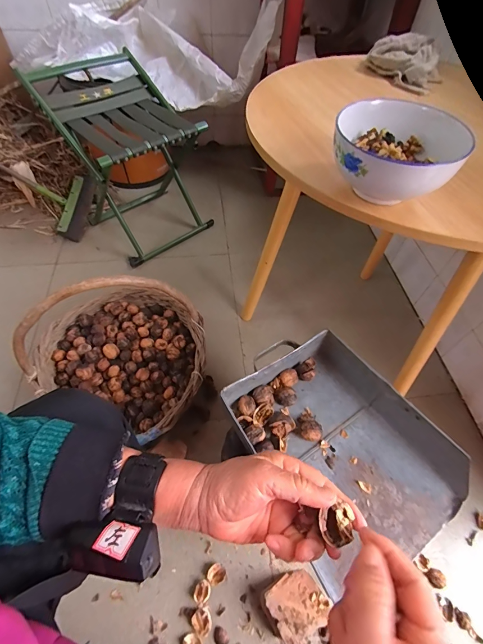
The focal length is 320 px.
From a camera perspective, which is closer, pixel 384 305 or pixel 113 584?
pixel 113 584

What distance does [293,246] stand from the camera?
1.14 m

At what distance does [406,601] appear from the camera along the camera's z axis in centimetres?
22.6

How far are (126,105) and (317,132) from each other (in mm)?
904

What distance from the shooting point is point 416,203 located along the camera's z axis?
0.37m

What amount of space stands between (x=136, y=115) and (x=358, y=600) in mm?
1280

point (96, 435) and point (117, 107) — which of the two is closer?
point (96, 435)

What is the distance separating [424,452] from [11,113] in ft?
6.33

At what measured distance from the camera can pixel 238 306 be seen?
1057 millimetres

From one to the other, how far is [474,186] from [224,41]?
151.0cm

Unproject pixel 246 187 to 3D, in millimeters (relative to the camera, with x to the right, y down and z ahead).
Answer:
(24, -653, 1554)

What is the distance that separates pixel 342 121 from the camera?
14.52 inches

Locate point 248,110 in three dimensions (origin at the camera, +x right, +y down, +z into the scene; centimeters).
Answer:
(1.2, -33.9, 51.0)

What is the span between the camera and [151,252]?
1.19 meters

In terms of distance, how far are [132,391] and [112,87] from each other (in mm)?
1013

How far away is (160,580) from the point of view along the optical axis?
2.199 feet

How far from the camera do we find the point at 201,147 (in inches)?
65.20

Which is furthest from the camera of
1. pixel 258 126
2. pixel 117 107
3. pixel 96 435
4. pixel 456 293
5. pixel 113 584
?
pixel 117 107

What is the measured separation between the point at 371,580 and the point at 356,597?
0.62 inches

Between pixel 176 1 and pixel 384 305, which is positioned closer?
pixel 384 305

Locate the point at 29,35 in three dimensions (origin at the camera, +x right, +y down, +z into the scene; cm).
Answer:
(-82.4, -111.7, 124.0)

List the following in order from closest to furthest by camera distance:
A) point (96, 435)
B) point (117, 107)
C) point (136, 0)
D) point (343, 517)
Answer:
point (343, 517), point (96, 435), point (117, 107), point (136, 0)

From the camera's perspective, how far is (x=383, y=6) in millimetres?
1146
